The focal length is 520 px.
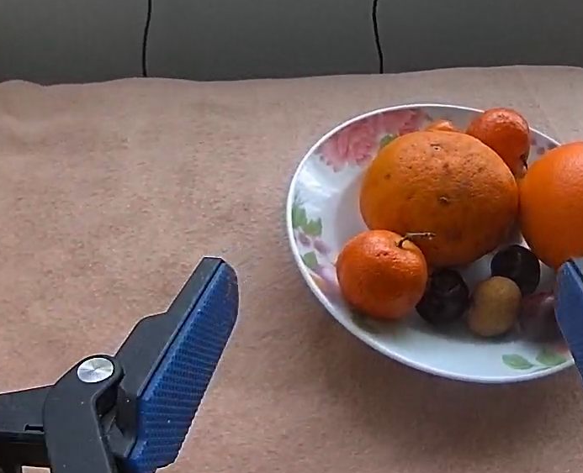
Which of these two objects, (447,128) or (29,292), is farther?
(447,128)

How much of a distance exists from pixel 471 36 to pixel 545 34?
9.9 cm

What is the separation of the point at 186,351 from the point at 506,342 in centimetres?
15.9

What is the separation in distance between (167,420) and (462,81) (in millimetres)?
356

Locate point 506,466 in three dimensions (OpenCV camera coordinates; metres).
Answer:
(0.080, 0.098, 0.183)

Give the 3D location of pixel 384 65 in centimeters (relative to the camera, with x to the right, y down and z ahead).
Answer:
(9.6, -17.8, 51.3)

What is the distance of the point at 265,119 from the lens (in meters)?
0.331

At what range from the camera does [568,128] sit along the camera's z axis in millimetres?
331

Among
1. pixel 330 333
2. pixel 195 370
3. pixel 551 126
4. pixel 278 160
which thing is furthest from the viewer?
pixel 551 126

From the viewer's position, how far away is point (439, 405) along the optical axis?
20.4 centimetres

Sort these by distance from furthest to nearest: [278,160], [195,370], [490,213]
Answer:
[278,160] → [490,213] → [195,370]

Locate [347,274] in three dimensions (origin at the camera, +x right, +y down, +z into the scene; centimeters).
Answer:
(2.1, 1.5, 20.3)

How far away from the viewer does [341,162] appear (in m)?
0.272

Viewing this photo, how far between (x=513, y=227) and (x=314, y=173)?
102mm

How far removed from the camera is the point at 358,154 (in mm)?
278

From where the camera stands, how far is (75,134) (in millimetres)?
315

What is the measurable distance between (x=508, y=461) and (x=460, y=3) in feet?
1.460

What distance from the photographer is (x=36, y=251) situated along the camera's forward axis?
256 millimetres

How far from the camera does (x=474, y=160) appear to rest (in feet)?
0.709

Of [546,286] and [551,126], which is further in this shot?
[551,126]

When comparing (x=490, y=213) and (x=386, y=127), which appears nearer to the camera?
(x=490, y=213)

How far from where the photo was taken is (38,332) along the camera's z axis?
0.745 feet

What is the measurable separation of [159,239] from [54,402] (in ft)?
0.630
